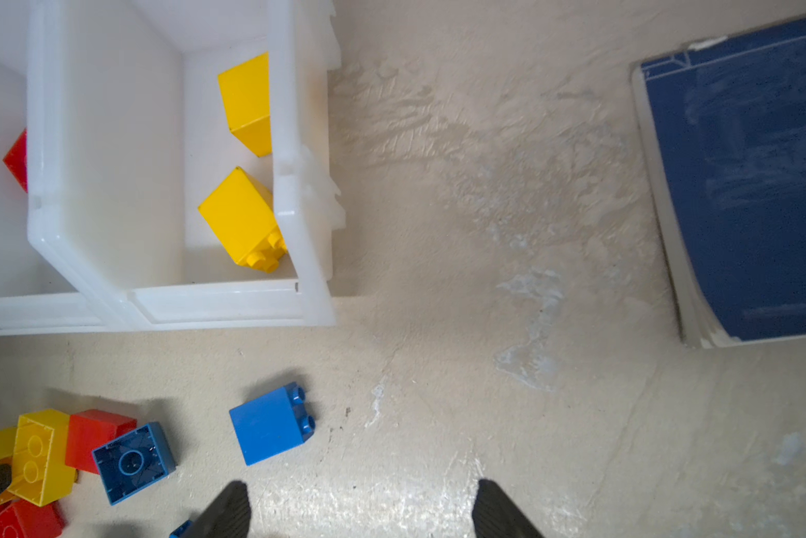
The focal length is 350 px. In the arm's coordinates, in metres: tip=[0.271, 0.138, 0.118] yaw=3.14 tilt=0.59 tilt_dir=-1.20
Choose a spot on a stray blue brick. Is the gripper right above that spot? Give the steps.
Stray blue brick: at (272, 422)
Spot straight below the gripper: (404, 417)
Gap right in the image ≈ -0.072 m
Gap up in the image ≈ -0.002 m
Image right, in the arm's axes = (cos(yaw), sin(yaw)) = (cos(3.14), sin(3.14)) = (-1.000, 0.002)
Image up, in the arm's axes = (-sin(yaw), cos(yaw)) = (-0.002, -1.000)
Move = gap right × image right + gap up × image up = -0.072 × (-1.000, 0.002) + (-0.002) × (-0.002, -1.000) = (0.072, 0.002) m
Goal = tip + move = (0.271, 0.138) + (0.072, 0.002) = (0.343, 0.140) m
Distance to move = √(0.072² + 0.002²) = 0.072 m
Lined up (within 0.02 m)? 0.072 ≥ 0.02, so no
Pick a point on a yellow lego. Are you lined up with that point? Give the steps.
Yellow lego: at (238, 212)
Spot straight below the gripper: (404, 417)
Gap right in the image ≈ -0.080 m
Gap up in the image ≈ 0.104 m
Image right, in the arm's axes = (cos(yaw), sin(yaw)) = (cos(3.14), sin(3.14)) = (-1.000, 0.002)
Image up, in the arm's axes = (-sin(yaw), cos(yaw)) = (-0.002, -1.000)
Move = gap right × image right + gap up × image up = -0.080 × (-1.000, 0.002) + 0.104 × (-0.002, -1.000) = (0.080, -0.104) m
Goal = tip + move = (0.271, 0.138) + (0.080, -0.104) = (0.351, 0.034) m
Distance to move = √(0.080² + (-0.104)²) = 0.131 m
Lined up (within 0.02 m)? 0.131 ≥ 0.02, so no
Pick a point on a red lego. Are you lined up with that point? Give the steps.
Red lego: at (96, 426)
Spot straight below the gripper: (404, 417)
Gap right in the image ≈ -0.196 m
Gap up in the image ≈ -0.009 m
Image right, in the arm's axes = (cos(yaw), sin(yaw)) = (cos(3.14), sin(3.14)) = (-1.000, 0.002)
Image up, in the arm's axes = (-sin(yaw), cos(yaw)) = (-0.002, -1.000)
Move = gap right × image right + gap up × image up = -0.196 × (-1.000, 0.002) + (-0.009) × (-0.002, -1.000) = (0.196, 0.009) m
Goal = tip + move = (0.271, 0.138) + (0.196, 0.009) = (0.467, 0.147) m
Distance to move = √(0.196² + 0.009²) = 0.196 m
Lined up (within 0.02 m)? 0.196 ≥ 0.02, so no
